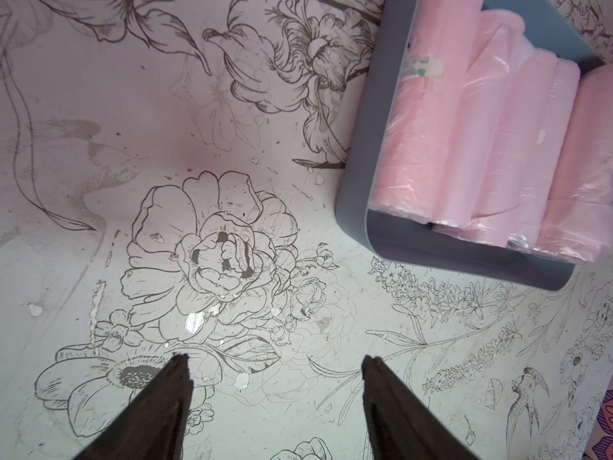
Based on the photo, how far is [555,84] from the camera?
0.21 meters

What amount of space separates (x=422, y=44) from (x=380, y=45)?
3.1 cm

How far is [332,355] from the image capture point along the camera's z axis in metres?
0.22

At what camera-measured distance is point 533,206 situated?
220mm

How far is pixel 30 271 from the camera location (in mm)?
114

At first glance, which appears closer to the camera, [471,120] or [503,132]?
[471,120]

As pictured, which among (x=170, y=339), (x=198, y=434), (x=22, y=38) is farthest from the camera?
(x=198, y=434)

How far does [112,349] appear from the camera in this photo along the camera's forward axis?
13.8cm

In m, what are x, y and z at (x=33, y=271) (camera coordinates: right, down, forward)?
(-0.136, 0.020, 0.115)

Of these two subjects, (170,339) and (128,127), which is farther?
(170,339)

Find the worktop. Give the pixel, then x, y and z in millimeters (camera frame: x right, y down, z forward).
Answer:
(43, 198), at (-128, -14, 112)

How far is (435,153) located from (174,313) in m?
0.18

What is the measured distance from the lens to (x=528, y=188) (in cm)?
21.4

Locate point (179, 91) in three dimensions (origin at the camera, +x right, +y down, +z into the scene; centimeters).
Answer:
(-6.9, -7.0, 13.1)

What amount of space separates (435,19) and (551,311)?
1.288ft

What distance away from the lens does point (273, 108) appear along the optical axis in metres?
0.16

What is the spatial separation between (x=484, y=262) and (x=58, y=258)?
34.5cm

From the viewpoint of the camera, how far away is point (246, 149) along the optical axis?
0.502ft
